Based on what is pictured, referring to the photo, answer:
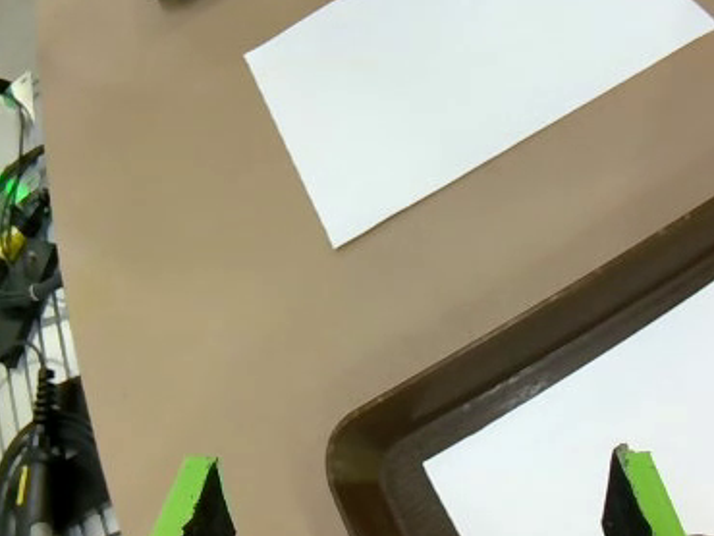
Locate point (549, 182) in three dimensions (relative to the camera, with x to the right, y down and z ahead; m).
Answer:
(0.115, -0.051, 0.404)

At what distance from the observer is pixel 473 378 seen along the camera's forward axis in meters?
0.359

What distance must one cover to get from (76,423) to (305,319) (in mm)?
342

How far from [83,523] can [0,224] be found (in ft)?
1.281

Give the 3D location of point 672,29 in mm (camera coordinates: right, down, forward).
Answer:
(207, -159, 409)

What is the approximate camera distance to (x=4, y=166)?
813mm

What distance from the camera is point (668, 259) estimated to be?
1.122 ft

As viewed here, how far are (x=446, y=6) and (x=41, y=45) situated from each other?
47.3cm

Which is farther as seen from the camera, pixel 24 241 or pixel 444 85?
pixel 24 241

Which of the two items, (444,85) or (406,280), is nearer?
(406,280)

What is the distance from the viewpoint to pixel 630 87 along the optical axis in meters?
0.406

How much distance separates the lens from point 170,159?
53.5cm

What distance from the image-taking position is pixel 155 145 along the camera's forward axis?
1.802 feet

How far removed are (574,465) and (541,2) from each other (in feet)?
1.037

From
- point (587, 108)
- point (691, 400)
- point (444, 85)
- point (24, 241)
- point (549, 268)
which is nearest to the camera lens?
point (691, 400)

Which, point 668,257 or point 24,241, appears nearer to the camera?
point 668,257

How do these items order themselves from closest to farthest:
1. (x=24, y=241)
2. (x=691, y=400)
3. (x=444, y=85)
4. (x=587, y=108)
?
1. (x=691, y=400)
2. (x=587, y=108)
3. (x=444, y=85)
4. (x=24, y=241)

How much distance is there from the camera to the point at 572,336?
0.354m

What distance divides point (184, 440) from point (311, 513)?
103 millimetres

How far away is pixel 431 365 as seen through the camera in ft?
1.279

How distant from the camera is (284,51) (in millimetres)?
533

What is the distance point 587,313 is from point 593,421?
57 mm

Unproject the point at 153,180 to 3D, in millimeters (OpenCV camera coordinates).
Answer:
(-162, -69, 535)
